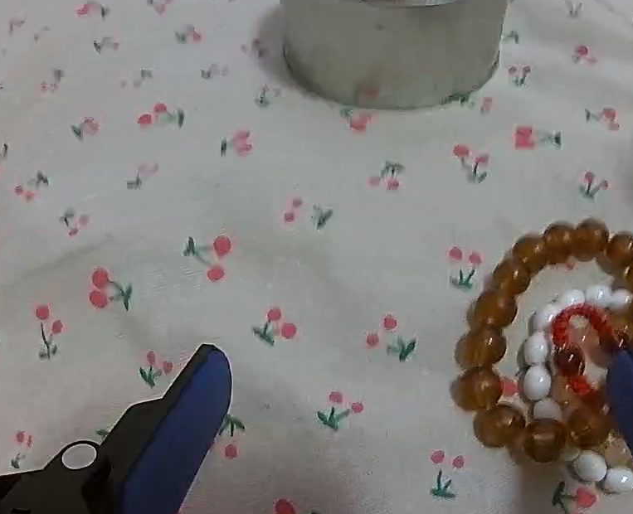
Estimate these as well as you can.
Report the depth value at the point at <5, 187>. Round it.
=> The camera is separated from the point at <5, 187> by 7 inches.
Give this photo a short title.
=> Beaded bracelets on floral cloth
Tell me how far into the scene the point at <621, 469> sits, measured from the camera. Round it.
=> Measured from the camera, the point at <621, 469> is 4 inches away.
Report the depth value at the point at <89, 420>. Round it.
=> The scene depth at the point at <89, 420> is 6 inches.
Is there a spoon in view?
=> No, there is no spoon in view.
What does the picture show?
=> A gripper with blue-padded fingers is over a white cloth with a red and green cherry-like print, with amber-brown and white beads on the right and a grey metal container at the top.
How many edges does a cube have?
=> Twelve edges
